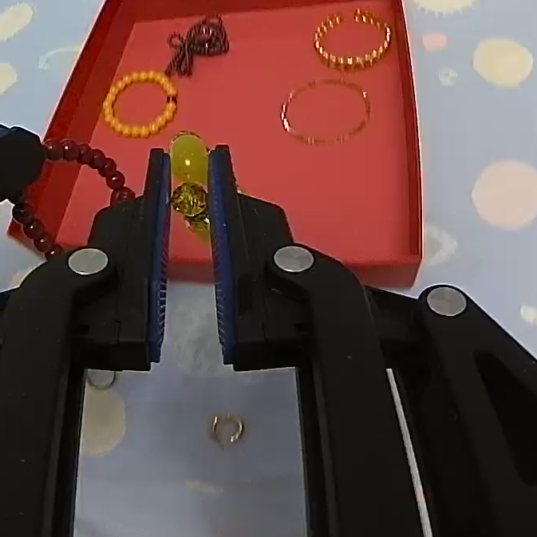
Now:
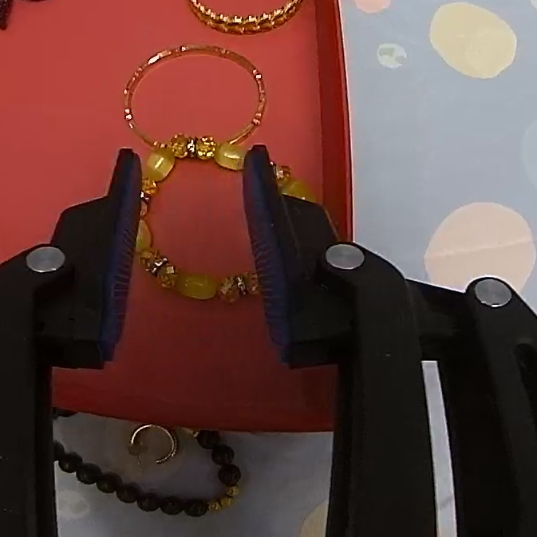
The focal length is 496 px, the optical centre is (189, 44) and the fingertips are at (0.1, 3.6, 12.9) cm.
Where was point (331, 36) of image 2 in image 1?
[405, 65]
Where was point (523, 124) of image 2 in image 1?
out of view
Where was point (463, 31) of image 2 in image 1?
[496, 57]
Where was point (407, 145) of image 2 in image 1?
[459, 131]
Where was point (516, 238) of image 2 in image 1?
[531, 183]
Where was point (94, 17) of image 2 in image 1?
[253, 65]
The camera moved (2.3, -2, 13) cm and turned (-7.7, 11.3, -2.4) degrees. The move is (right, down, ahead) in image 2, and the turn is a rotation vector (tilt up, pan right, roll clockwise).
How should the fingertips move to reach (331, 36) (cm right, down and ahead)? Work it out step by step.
Match in image 1: (405, 65)
Lens distortion: too large to triangulate
Depth ~ 17.7 cm
Right of the camera = (x - centre x) * depth / focal length = (331 - 189) * 17.7 / 496 = 5.1 cm
Down from the camera = (y - centre y) * depth / focal length = (36 - 44) * 17.7 / 496 = -0.3 cm
From the fingertips = (right, down, depth) - fingertips = (5.1, -0.3, 17.7) - (0.1, 3.6, 12.9) = (5.0, -3.9, 4.8) cm
Between the fingers? no
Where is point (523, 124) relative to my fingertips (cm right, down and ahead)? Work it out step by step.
Match in image 1: out of view, so can't triangulate
Depth ~ 18.2 cm
Right of the camera ~ 14.8 cm
Down from the camera ~ 3.6 cm
From the fingertips = (right, down, depth) - fingertips = (14.8, 3.6, 18.2) - (0.1, 3.6, 12.9) = (14.7, 0.0, 5.3) cm
Between the fingers? no
